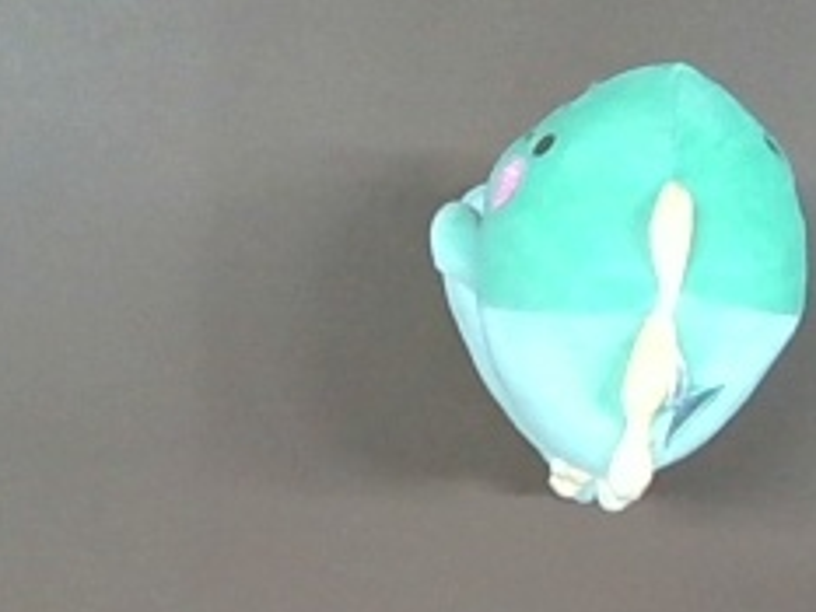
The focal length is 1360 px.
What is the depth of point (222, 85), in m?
0.552
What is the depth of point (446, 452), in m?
0.580
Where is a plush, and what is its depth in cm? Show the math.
Pixel: (625, 257)
Edges: (490, 391), (782, 151)
Apparent span = sqrt((782 - 490)^2 + (391 - 151)^2) = 378 px
Real span ≈ 11.8 cm
Distance from the camera = focal length * real span / apparent span = 1360 * 11.8 / 378 = 42.5 cm
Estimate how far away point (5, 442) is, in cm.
57.9
